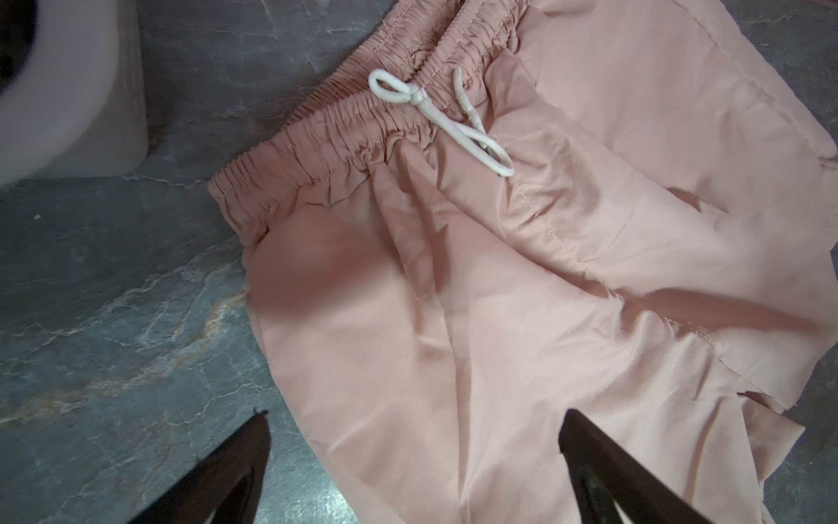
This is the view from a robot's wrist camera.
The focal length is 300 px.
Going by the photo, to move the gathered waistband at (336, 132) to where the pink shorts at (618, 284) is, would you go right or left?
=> Right
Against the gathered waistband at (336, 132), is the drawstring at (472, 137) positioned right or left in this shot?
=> Right
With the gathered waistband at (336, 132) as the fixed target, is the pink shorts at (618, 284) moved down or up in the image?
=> Up
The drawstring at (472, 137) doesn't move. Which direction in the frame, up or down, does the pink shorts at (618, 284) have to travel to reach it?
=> Up
